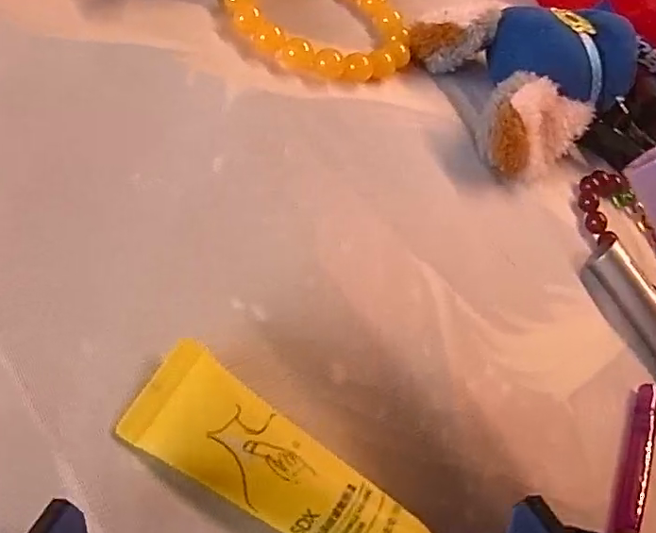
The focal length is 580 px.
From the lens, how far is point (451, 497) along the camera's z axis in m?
0.152

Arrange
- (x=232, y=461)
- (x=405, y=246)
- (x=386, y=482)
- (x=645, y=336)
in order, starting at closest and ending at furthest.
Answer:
(x=232, y=461), (x=386, y=482), (x=405, y=246), (x=645, y=336)

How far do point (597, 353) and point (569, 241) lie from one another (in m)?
0.048

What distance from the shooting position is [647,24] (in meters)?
0.260

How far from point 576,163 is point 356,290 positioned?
14.5 cm

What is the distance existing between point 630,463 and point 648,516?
24mm

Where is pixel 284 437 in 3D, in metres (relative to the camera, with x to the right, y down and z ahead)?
(-0.010, 0.039, 0.128)

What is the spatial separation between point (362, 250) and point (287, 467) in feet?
0.247

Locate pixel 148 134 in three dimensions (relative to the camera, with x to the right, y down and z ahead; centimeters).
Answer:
(-5.3, -4.1, 16.6)

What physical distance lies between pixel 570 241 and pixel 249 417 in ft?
0.513

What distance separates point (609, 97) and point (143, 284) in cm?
20.5

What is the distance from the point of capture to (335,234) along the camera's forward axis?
0.577 feet

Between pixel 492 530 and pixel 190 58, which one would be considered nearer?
pixel 492 530

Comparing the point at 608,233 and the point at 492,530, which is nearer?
the point at 492,530

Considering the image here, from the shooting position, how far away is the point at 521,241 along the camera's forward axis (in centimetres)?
20.9

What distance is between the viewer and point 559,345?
0.194 metres

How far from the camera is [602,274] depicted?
8.32 inches

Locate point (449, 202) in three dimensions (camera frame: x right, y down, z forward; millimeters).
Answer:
(43, -23, 202)

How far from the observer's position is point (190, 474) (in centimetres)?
12.4

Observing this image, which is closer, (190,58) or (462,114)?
(190,58)

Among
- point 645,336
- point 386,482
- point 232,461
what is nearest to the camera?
point 232,461

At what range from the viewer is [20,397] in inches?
4.72

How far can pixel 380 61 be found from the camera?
212 millimetres
